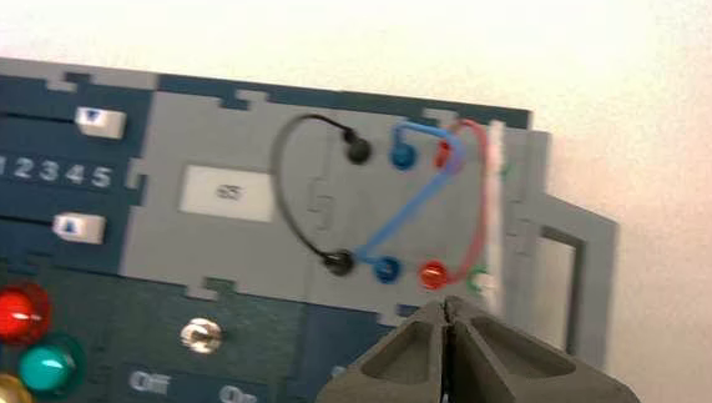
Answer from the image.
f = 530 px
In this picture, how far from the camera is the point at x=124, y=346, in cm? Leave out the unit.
27.6
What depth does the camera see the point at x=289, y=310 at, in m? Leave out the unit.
0.263
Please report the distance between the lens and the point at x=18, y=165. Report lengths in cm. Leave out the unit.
30.4
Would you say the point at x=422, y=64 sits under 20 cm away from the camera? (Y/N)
N.
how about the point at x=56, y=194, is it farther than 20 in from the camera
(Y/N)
N.
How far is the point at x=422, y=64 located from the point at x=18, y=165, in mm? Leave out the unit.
245
